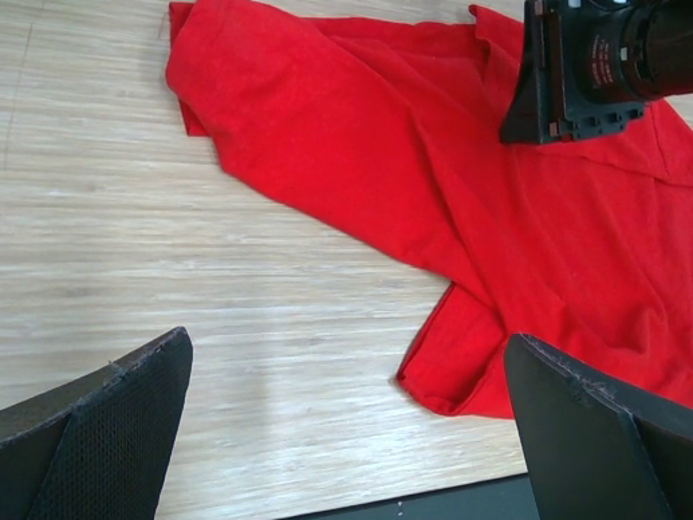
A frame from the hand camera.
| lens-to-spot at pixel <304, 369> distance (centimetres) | 36.1 |
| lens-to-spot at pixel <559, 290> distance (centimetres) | 44.1 |
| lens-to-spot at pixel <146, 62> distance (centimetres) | 37.7 |
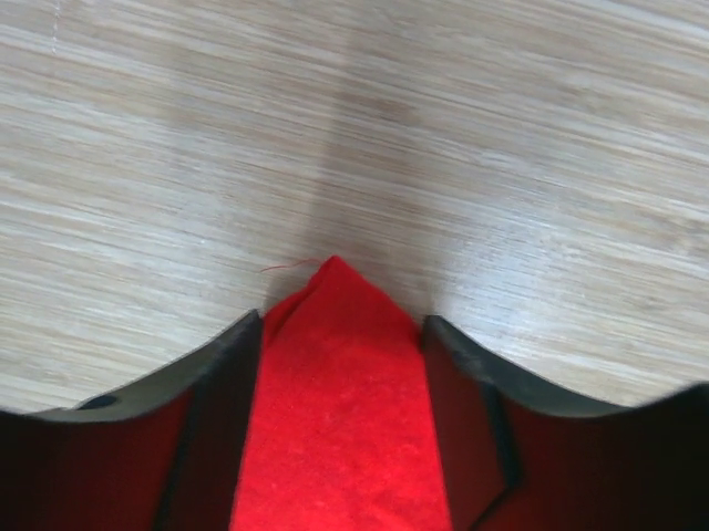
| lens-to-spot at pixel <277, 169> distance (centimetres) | 13.6 |
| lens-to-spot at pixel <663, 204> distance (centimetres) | 13.6 |
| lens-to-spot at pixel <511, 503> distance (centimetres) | 7.3 |
